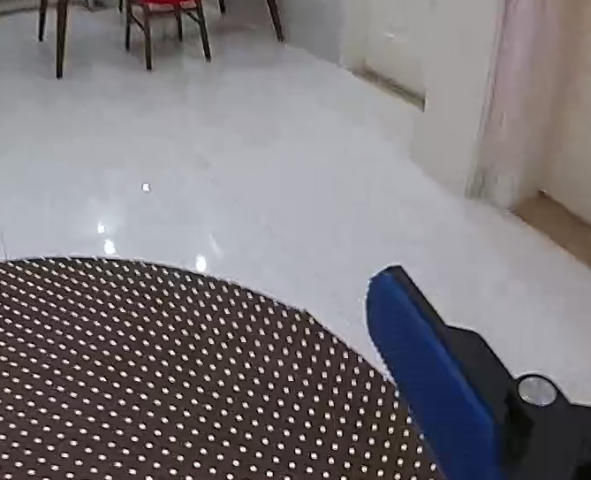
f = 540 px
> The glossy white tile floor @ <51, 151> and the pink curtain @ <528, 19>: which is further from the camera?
The glossy white tile floor
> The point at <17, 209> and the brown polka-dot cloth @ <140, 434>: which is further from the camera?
The point at <17, 209>
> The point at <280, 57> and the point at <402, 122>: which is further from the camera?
The point at <280, 57>
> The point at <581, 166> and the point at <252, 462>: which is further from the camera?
The point at <581, 166>
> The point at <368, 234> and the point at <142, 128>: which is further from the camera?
The point at <142, 128>
